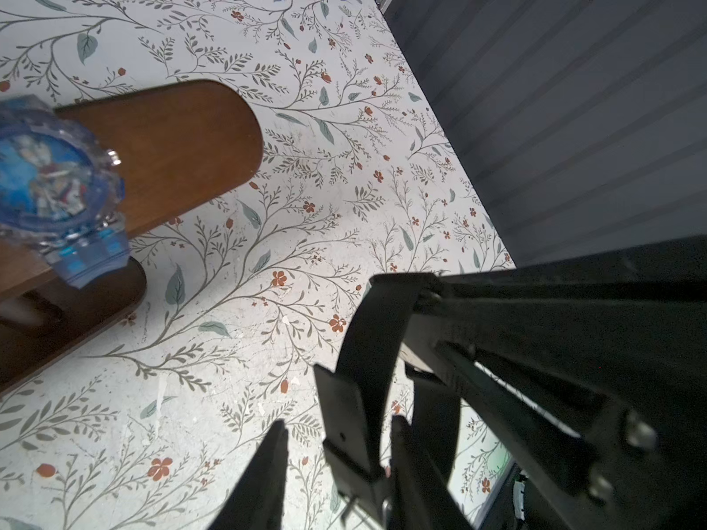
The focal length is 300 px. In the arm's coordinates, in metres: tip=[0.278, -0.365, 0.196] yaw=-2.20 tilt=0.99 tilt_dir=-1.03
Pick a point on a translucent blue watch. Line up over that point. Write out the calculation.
Translucent blue watch: at (29, 177)
Spot straight below the gripper: (334, 432)
Gap right in the image ≈ -0.095 m
Gap up in the image ≈ 0.064 m
Image right, in the arm's axes = (cos(yaw), sin(yaw)) = (cos(-2.20), sin(-2.20)) = (-0.589, -0.808)
Image up, in the arm's axes = (-sin(yaw), cos(yaw)) = (0.808, -0.589)
Move = gap right × image right + gap up × image up = -0.095 × (-0.589, -0.808) + 0.064 × (0.808, -0.589) = (0.108, 0.039) m
Goal = tip + move = (0.278, -0.365) + (0.108, 0.039) = (0.386, -0.326) m
Length of the move = √(0.108² + 0.039²) = 0.115 m
Lined up before the move (within 0.02 m)? 0.115 ≥ 0.02, so no
